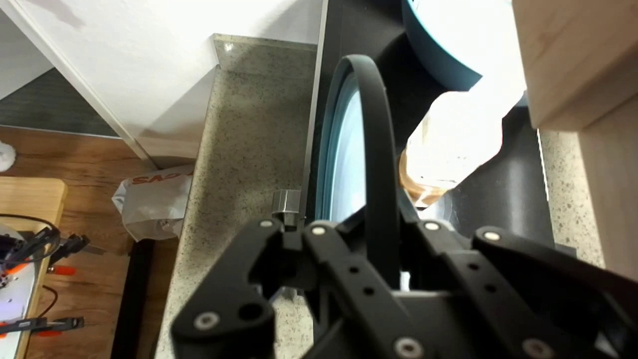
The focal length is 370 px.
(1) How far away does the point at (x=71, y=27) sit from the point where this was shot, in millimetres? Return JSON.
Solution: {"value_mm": 775}
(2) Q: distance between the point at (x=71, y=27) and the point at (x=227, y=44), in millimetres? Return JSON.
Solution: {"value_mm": 334}
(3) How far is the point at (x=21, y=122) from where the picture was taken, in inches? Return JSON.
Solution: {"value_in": 65.7}
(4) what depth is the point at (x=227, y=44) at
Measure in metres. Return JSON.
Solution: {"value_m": 0.772}
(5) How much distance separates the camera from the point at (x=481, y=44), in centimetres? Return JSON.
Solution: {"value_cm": 50.0}
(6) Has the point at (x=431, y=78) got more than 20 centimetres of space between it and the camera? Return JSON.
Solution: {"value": true}
